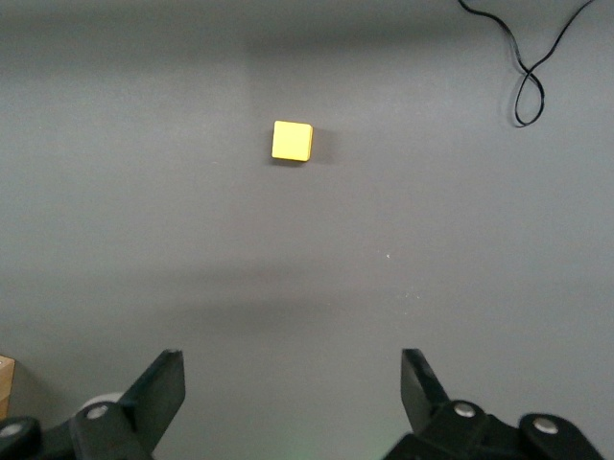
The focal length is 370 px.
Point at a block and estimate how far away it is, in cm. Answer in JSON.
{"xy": [291, 136], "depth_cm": 51.6}
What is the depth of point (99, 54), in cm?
55.8
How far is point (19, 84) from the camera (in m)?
0.577
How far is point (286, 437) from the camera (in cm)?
67.0
